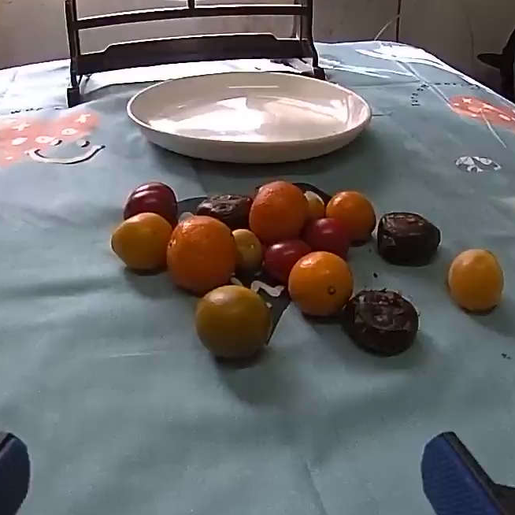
- For a two-finger grasp, how wide is the biggest orange seen at (203, 247), in centimeters? Just the number.
= 4.1
- How much is the distance from the biggest orange seen at (203, 247) to the white plate seen at (242, 115), in centimeters? Just the number.
= 30.3
- Between the white plate seen at (242, 115) and the biggest orange seen at (203, 247), which is nearer the lens?
= biggest orange
